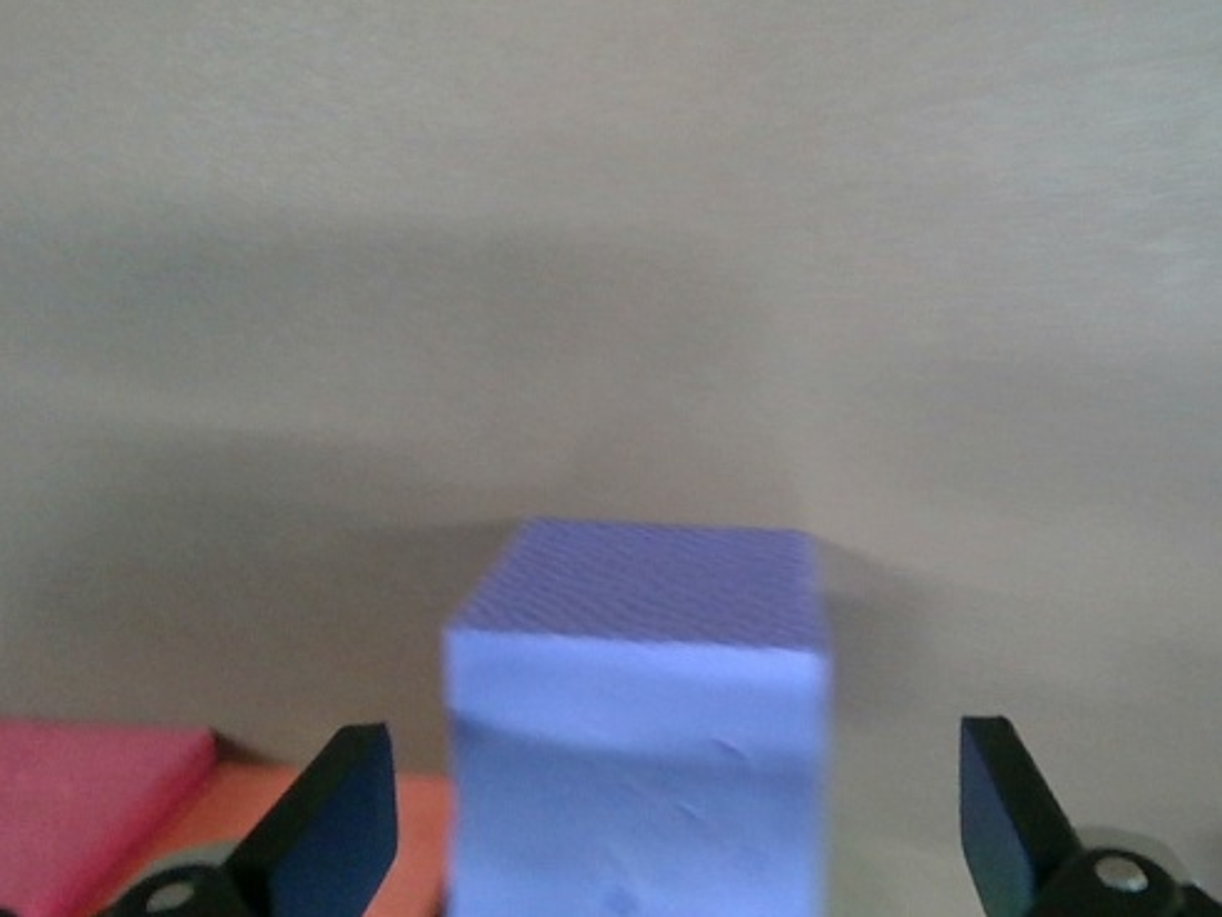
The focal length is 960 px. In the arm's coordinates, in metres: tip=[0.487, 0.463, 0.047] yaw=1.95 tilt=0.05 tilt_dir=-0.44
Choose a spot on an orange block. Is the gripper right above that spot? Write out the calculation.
Orange block: pixel (423, 811)
Going straight down, the gripper lands at: (677, 736)
Gap right in the picture ~ -0.062 m
Gap up in the picture ~ -0.041 m
Picture right, in the arm's axes = (cos(yaw), sin(yaw)) = (cos(1.95), sin(1.95)) = (-0.370, 0.929)
Picture up, in the arm's axes = (-sin(yaw), cos(yaw)) = (-0.929, -0.370)
Move = gap right * picture right + gap up * picture up = -0.062 * (-0.370, 0.929) + (-0.041) * (-0.929, -0.370) = (0.061, -0.042) m
Goal = tip + move = (0.487, 0.463) + (0.061, -0.042) = (0.548, 0.421) m
Length of the move = sqrt(0.061**2 + (-0.042)**2) = 0.074 m
Lined up (within 0.02 m)? 0.074 >= 0.02, so no
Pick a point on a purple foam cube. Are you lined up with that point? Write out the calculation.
Purple foam cube: pixel (639, 669)
Going straight down, the gripper lands at: (677, 736)
Gap right in the picture ~ -0.005 m
Gap up in the picture ~ 0.017 m
Picture right, in the arm's axes = (cos(yaw), sin(yaw)) = (cos(1.95), sin(1.95)) = (-0.370, 0.929)
Picture up, in the arm's axes = (-sin(yaw), cos(yaw)) = (-0.929, -0.370)
Move = gap right * picture right + gap up * picture up = -0.005 * (-0.370, 0.929) + 0.017 * (-0.929, -0.370) = (-0.014, -0.011) m
Goal = tip + move = (0.487, 0.463) + (-0.014, -0.011) = (0.473, 0.452) m
Length of the move = sqrt((-0.014)**2 + (-0.011)**2) = 0.018 m
Lined up (within 0.02 m)? 0.018 < 0.02, so yes
